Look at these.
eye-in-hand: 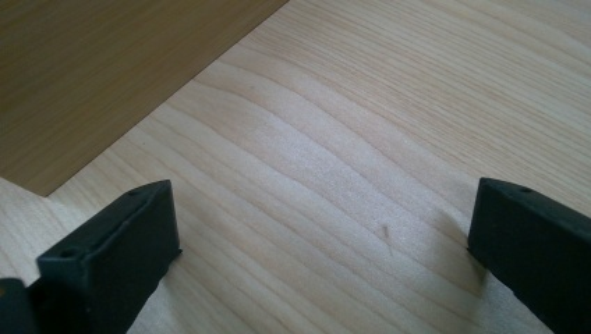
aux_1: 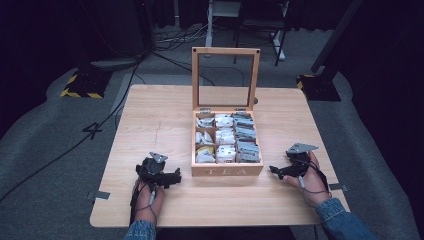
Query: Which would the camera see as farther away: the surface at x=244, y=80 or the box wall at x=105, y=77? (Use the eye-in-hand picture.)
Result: the surface at x=244, y=80
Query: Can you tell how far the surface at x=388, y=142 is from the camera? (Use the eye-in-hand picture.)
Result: 0.114 metres
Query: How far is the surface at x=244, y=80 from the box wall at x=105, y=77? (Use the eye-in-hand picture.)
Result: 0.051 metres
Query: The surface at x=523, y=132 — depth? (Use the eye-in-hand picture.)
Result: 0.116 metres
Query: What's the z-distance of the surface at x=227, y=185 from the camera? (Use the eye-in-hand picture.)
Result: 0.106 metres
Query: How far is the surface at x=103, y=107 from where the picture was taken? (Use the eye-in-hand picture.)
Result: 0.102 metres
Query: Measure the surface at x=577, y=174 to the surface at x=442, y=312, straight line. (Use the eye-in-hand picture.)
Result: 0.074 metres
